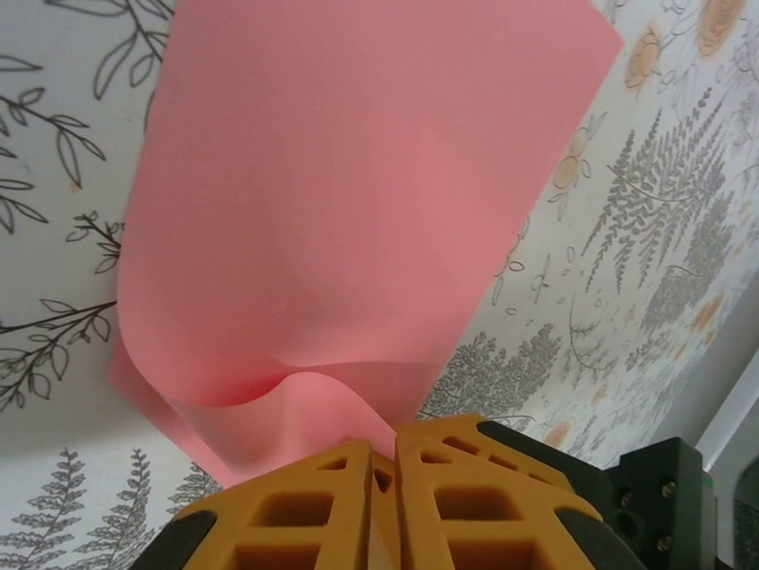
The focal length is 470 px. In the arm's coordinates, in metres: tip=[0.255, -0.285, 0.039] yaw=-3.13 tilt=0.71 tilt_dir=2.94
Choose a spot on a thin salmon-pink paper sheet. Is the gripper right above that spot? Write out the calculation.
Thin salmon-pink paper sheet: at (349, 154)
Going straight down, the gripper lands at: (317, 393)
Offset right in the picture ≈ 0.017 m
Offset up in the picture ≈ 0.052 m
Picture right, in the arm's axes = (cos(yaw), sin(yaw)) = (cos(-3.13), sin(-3.13)) = (-1.000, -0.012)
Picture up, in the arm's axes = (-sin(yaw), cos(yaw)) = (0.012, -1.000)
Move = offset right * picture right + offset up * picture up = 0.017 * (-1.000, -0.012) + 0.052 * (0.012, -1.000) = (-0.016, -0.052) m
New position = tip + move = (0.255, -0.285) + (-0.016, -0.052) = (0.239, -0.337) m
Distance to move = sqrt((-0.016)^2 + (-0.052)^2) = 0.054 m
Lined up (within 0.02 m)? 0.054 >= 0.02, so no
